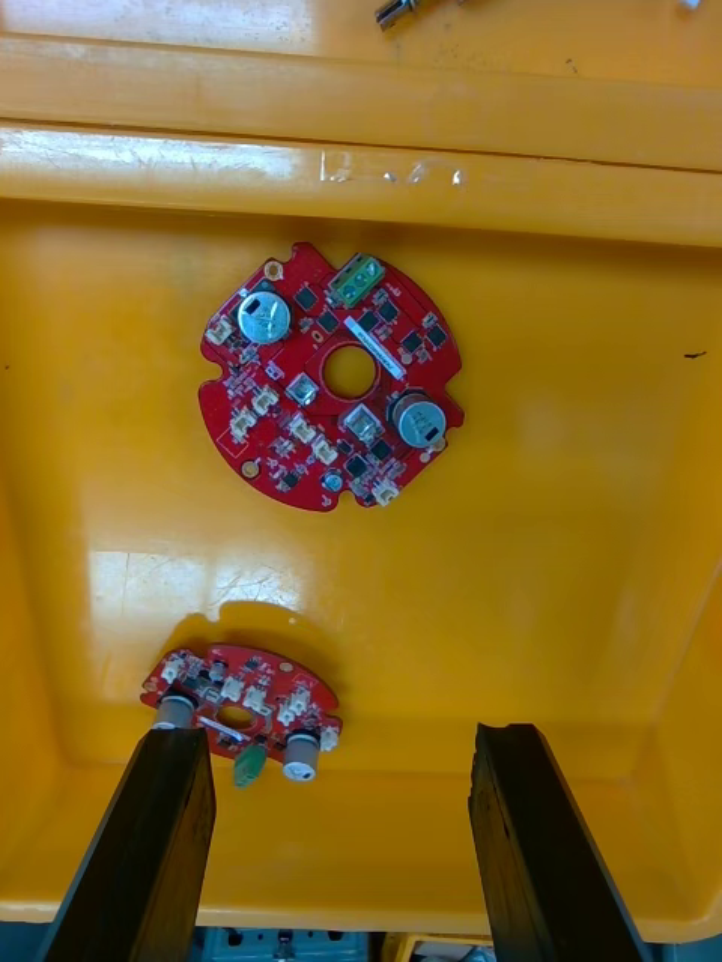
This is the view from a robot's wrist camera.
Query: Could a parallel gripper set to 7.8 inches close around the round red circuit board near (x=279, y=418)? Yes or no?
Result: Yes.
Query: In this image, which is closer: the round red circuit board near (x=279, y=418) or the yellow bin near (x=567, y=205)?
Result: yellow bin
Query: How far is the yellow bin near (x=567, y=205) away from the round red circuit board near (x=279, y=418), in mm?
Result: 115
